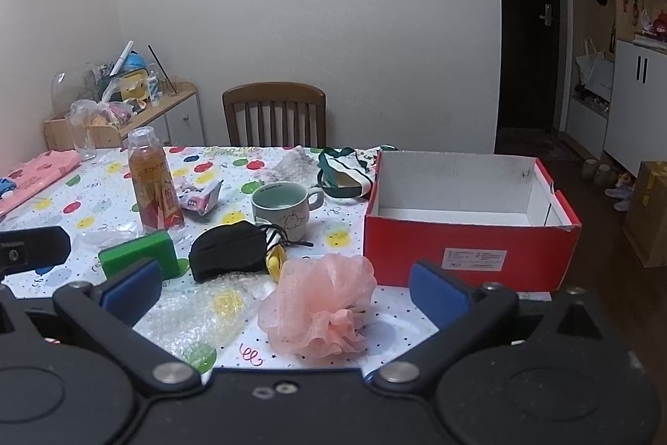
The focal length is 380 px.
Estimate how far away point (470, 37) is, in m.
1.31
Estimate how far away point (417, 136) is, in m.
1.53
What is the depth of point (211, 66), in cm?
157.4
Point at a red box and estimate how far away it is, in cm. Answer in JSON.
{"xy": [465, 249], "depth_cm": 41.4}
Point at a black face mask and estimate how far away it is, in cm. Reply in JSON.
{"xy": [230, 249], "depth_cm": 53.1}
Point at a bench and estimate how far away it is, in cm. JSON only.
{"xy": [38, 202], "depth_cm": 79.1}
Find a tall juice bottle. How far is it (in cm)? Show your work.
Position in the image: (152, 182)
Edges: (132, 184), (171, 174)
Apparent span = sqrt((171 - 132)^2 + (184 - 174)^2) = 40 px
Physical span: about 6.6 cm
Distance from the camera = focal length * physical span / apparent span = 380 * 6.6 / 40 = 62.7 cm
